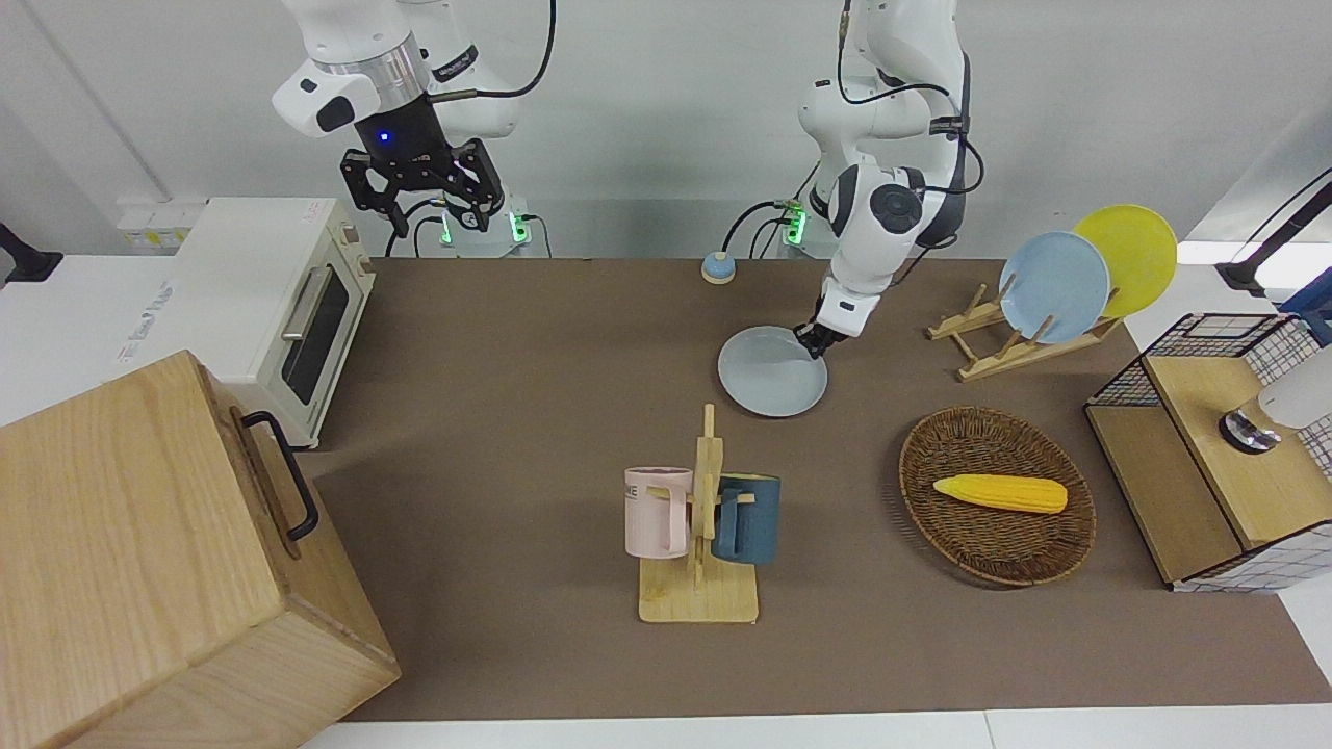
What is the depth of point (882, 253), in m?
0.825
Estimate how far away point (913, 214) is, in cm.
80.2
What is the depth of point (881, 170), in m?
0.878
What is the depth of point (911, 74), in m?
0.858
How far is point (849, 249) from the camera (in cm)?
85.6
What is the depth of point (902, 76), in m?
0.879
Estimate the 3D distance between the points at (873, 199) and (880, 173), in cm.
8.3
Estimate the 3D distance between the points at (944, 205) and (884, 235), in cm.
13.6
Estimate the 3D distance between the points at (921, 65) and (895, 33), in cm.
5.3
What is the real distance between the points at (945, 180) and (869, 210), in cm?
15.4
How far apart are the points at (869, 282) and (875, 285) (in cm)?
1.3
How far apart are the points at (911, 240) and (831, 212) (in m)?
0.134
